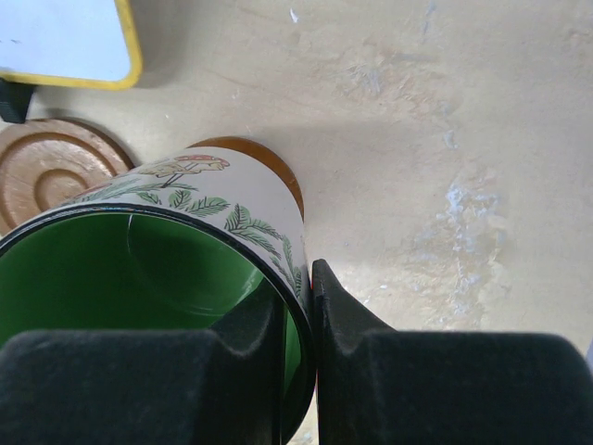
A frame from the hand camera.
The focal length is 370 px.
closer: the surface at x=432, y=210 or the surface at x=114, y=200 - The surface at x=114, y=200.
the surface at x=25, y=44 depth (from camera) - 201 millimetres.
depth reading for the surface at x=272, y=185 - 162 millimetres.
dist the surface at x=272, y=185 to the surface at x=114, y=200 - 79 millimetres.
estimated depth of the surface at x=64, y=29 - 195 millimetres.
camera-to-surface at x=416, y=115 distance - 257 millimetres.
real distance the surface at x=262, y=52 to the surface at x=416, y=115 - 115 millimetres.
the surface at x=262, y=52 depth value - 241 millimetres.
